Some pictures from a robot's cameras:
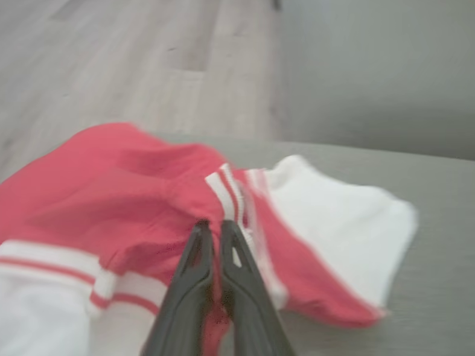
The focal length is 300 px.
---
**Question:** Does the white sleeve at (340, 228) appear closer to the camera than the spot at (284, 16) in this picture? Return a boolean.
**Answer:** true

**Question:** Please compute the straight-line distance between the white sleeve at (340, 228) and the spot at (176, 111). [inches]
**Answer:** roughly 30.7 in

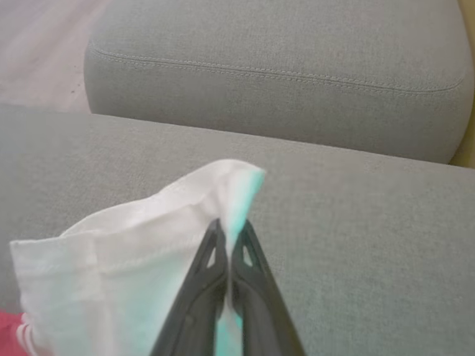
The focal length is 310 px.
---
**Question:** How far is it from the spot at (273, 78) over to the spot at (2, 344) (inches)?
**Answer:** roughly 15.0 in

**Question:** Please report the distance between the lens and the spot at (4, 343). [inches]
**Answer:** roughly 6.8 in

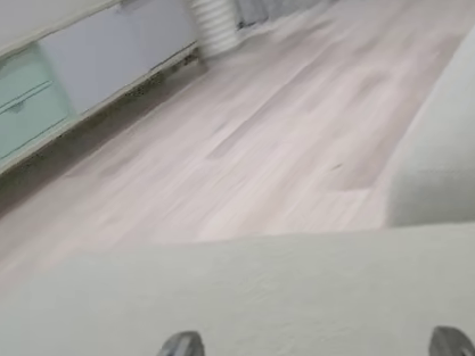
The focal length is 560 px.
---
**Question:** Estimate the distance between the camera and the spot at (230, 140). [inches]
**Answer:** roughly 82.7 in

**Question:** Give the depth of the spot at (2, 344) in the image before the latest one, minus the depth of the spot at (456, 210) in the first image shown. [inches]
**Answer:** -3.9 in

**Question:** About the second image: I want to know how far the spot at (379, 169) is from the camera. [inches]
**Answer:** roughly 10.4 in

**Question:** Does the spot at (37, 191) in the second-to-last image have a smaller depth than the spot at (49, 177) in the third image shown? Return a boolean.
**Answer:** true

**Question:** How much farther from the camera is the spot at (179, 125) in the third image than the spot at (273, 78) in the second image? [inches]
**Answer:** 84.4 in

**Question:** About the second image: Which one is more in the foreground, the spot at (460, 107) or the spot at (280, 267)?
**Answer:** the spot at (280, 267)

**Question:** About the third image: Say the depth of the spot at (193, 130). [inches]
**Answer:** roughly 94.7 in

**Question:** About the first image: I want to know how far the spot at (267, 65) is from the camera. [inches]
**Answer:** roughly 45.9 in

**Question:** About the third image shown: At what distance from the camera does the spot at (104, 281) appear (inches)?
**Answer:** roughly 21.8 in

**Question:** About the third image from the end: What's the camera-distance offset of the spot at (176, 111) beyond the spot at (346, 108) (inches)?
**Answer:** roughly 16.6 in

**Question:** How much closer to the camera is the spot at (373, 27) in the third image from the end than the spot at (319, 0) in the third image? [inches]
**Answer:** 136.0 in

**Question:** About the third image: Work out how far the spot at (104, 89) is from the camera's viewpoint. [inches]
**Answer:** roughly 107.7 in

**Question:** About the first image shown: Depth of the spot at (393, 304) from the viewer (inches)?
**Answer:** roughly 8.0 in

